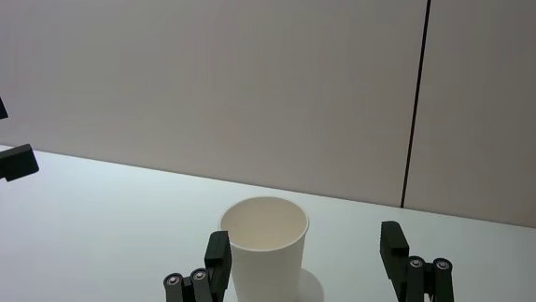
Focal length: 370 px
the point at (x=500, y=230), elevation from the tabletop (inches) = 0
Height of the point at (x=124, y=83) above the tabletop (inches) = 6
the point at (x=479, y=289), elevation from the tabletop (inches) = 0
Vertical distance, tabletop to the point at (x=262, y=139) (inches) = 3
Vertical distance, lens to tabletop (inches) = 14
